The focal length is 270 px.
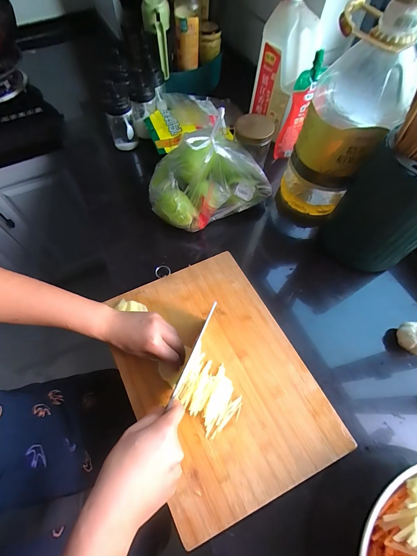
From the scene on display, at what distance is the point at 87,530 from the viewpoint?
0.676 ft

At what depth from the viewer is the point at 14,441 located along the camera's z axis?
0.31 meters

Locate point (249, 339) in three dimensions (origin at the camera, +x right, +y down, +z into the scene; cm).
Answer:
(6.7, 10.6, 44.7)

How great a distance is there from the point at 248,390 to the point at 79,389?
32.0cm

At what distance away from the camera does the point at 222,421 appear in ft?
1.27

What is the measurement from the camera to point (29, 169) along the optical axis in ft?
2.29

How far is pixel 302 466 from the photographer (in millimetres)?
369

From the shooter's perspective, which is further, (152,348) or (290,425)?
(290,425)

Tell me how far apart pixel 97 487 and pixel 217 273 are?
1.182ft

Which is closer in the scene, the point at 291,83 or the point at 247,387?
the point at 247,387

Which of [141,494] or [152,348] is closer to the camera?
[141,494]

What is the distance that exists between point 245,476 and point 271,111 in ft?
2.47

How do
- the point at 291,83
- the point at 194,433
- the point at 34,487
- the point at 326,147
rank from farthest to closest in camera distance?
the point at 291,83 > the point at 326,147 > the point at 194,433 > the point at 34,487

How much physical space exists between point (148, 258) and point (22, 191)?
1.719 feet

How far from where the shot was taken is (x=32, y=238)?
915 millimetres

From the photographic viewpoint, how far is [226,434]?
0.38 metres

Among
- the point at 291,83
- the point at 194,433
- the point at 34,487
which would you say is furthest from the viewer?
the point at 291,83

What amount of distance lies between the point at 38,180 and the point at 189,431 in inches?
30.76

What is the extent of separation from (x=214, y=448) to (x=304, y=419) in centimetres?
14.1

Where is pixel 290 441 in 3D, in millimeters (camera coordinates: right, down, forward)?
(117, 238, 383)

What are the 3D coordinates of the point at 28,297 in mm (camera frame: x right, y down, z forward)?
(-242, 27, 338)

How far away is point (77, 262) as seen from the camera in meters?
1.08

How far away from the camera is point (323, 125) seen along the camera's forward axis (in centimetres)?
47.6
